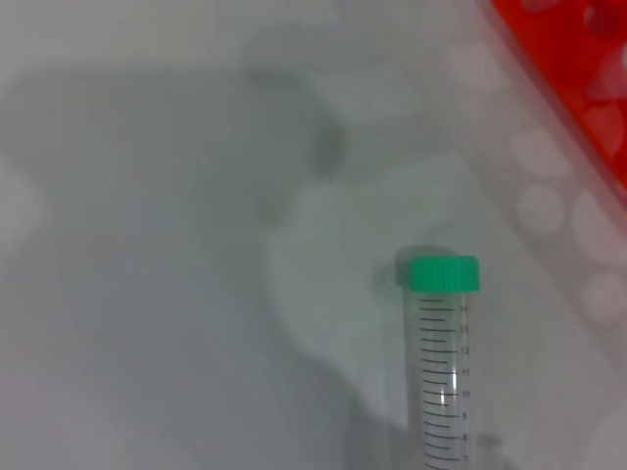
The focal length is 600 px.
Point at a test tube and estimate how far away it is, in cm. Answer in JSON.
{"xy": [445, 281], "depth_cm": 18.6}
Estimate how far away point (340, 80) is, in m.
0.20
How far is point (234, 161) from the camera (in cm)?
19.3
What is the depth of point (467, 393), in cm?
19.8
